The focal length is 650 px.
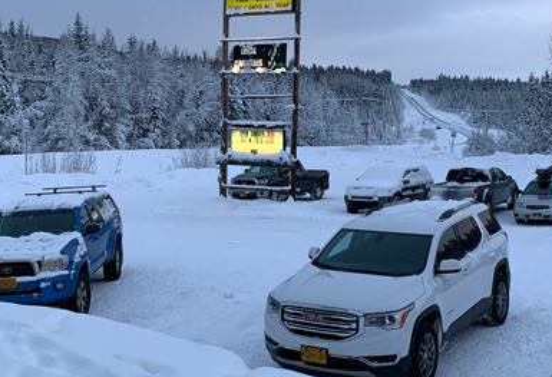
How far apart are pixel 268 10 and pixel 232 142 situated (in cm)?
552

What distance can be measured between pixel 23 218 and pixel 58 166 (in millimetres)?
27304

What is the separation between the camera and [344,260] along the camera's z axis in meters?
8.39

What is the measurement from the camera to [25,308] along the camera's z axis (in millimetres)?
7978

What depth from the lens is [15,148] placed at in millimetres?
59099

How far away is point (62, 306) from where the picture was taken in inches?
390

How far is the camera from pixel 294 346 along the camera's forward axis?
709cm

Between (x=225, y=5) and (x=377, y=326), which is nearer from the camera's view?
(x=377, y=326)

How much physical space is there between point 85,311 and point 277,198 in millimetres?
16722

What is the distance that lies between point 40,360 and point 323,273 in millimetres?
3423

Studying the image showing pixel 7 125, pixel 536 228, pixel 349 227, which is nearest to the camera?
pixel 349 227

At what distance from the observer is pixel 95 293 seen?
12.0 meters

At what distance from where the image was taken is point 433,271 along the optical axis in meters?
7.72

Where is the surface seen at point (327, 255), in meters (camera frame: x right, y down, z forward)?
(0.68, 0.89, 8.63)

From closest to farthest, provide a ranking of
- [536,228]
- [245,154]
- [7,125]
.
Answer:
[536,228]
[245,154]
[7,125]

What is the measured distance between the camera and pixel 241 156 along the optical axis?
2650 cm

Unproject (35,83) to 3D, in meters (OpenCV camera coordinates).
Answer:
(-28.53, -12.40, 77.24)

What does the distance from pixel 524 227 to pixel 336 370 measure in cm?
1540

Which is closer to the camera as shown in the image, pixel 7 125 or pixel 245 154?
pixel 245 154

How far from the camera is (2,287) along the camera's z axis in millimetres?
9405

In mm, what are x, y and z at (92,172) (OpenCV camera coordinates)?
(-9801, -843, 34854)

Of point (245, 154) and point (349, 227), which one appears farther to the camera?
point (245, 154)

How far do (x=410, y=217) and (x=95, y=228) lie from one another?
5.38 m
